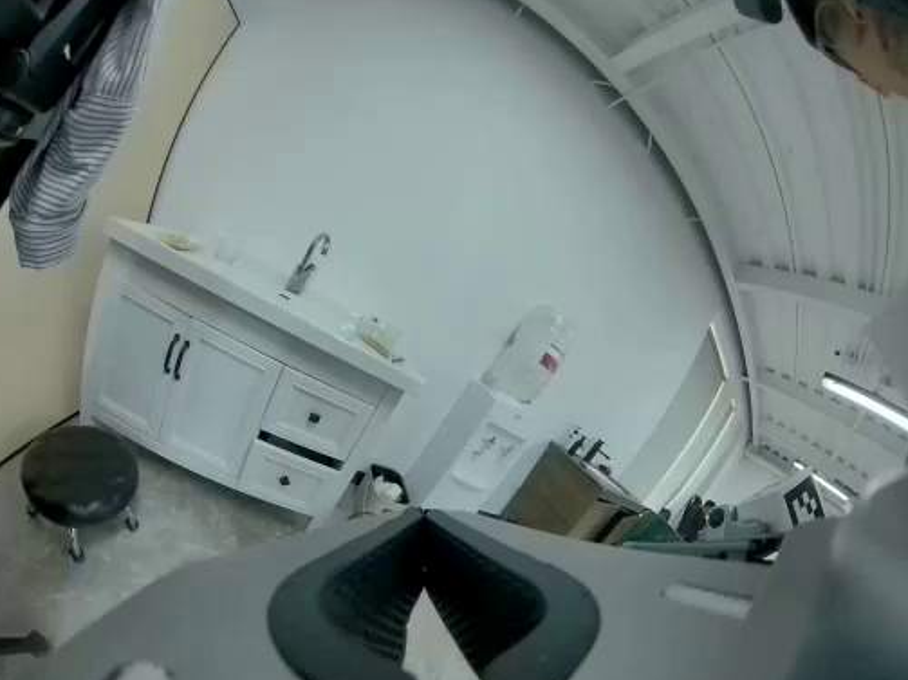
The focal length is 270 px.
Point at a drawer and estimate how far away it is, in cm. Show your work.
Location: (309, 413)
Edges: (273, 397), (361, 436)
Size in pixels = √((361 − 273)² + (436 − 397)²) = 96 px
True size ≈ 28.3 cm
Depth = focal length × true size ÷ size in pixels = 270 × 28.3 ÷ 96 = 79.6 cm
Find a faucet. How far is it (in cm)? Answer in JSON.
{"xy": [298, 280], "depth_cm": 94.6}
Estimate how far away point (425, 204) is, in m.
1.039
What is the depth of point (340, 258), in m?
1.043
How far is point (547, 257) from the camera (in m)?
1.241
